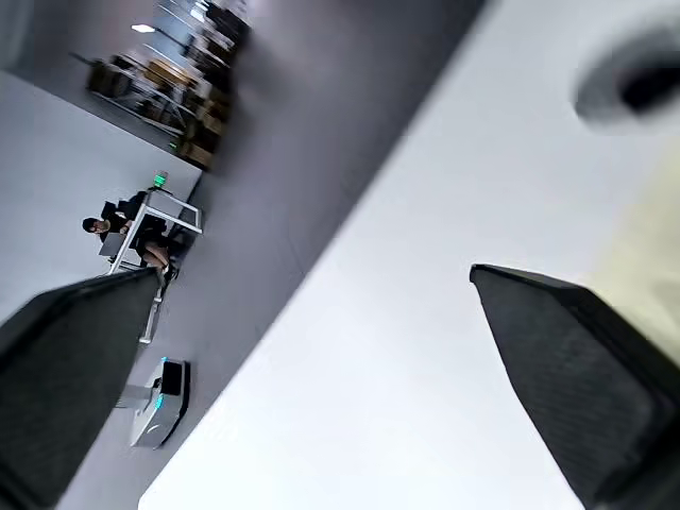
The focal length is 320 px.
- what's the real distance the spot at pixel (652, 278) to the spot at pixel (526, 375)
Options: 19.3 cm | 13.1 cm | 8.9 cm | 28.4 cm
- 13.1 cm
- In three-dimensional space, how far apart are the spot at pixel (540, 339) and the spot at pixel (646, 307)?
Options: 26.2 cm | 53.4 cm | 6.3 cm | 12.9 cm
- 12.9 cm
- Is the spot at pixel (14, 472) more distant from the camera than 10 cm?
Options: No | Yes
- No
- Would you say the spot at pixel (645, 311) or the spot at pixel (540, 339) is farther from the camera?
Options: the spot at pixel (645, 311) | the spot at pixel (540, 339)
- the spot at pixel (645, 311)
